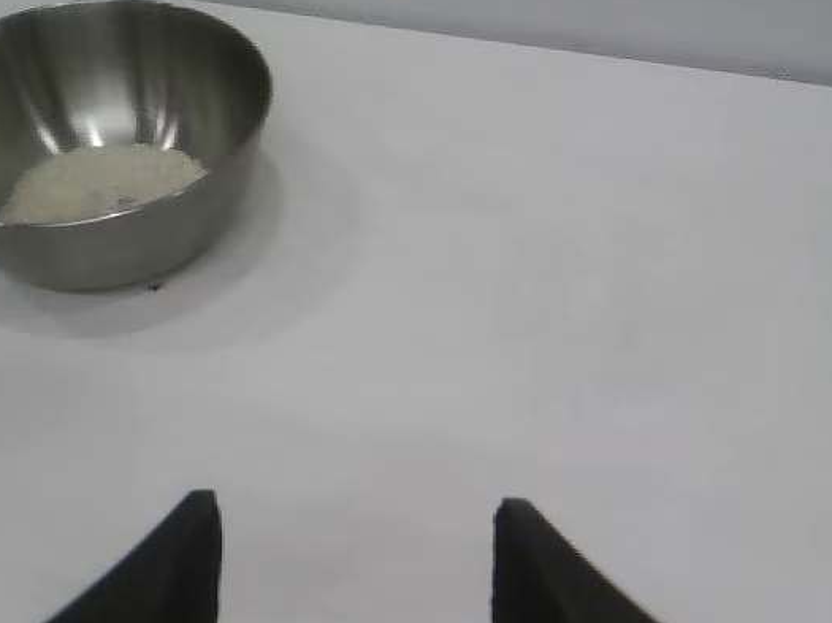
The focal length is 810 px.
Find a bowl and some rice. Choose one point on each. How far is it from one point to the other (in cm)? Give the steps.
Bowl: at (45, 81), depth ≈ 48.2 cm
Rice: at (86, 183), depth ≈ 48.0 cm
Difference in the image plane ≈ 6.4 cm
Depth difference = 48.2 - 48.0 = 0.2 cm
Distance = √(difference in the image plane² + depth difference²) = √(6.4² + 0.2²) = 6.4 cm
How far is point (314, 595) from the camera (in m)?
0.346
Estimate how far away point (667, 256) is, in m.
0.462
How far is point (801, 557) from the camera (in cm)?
33.7
